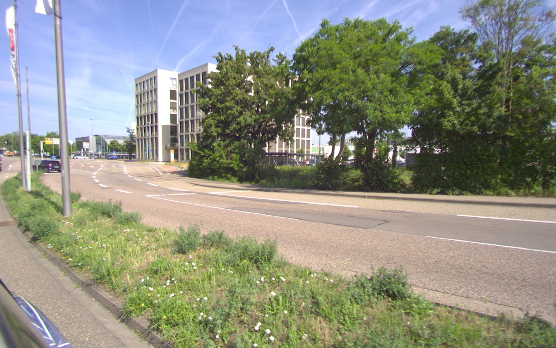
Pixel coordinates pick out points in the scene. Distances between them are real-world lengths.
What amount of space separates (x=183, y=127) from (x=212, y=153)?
48.8m

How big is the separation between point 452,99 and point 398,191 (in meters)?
5.27

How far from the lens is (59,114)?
7.81 metres

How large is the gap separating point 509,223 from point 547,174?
8.58 metres

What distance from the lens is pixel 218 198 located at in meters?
14.8

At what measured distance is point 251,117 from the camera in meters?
36.5

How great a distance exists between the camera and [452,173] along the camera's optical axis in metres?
14.9

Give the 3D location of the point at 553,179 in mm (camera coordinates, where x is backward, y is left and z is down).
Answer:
(-12658, -11637, 216)

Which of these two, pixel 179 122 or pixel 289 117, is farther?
pixel 179 122

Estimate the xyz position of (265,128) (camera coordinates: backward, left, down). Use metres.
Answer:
(-35.60, 1.57, -5.35)

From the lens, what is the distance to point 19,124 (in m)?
18.0

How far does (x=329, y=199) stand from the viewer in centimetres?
1394

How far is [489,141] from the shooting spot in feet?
46.2

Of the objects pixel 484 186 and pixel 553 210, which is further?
pixel 484 186

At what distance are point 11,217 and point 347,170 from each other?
16335mm

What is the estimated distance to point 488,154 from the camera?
1378 cm

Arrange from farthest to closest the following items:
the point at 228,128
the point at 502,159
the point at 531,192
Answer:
the point at 228,128
the point at 502,159
the point at 531,192

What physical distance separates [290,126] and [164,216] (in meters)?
29.5

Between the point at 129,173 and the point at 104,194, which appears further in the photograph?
the point at 129,173

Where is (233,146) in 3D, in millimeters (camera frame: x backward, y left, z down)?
(-30055, 4615, -2772)

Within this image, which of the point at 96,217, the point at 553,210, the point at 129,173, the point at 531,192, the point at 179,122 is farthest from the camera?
the point at 179,122

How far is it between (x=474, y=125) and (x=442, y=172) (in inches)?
104

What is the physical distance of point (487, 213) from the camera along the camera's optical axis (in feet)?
29.8
